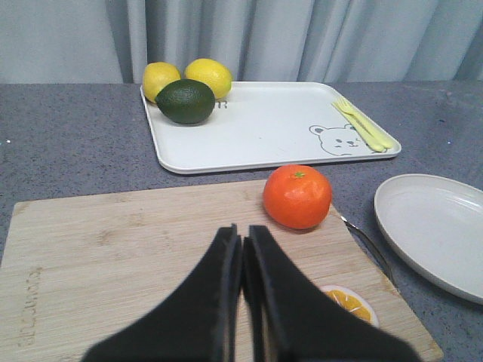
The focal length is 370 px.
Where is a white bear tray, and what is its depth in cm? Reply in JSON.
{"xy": [269, 124], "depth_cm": 60.0}
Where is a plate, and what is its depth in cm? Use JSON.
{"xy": [428, 214], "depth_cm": 46.0}
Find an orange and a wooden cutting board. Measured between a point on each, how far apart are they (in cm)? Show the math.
Orange: at (297, 191), depth ≈ 36.0 cm
Wooden cutting board: at (89, 262), depth ≈ 31.7 cm
Offset across the image ≈ 19.2 cm
Depth offset = 36.0 - 31.7 = 4.3 cm
Straight-line distance = sqrt(offset across the image^2 + depth offset^2) = sqrt(19.2^2 + 4.3^2) = 19.7 cm
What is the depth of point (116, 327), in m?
0.27
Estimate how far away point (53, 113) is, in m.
0.53
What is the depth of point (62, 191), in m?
0.40
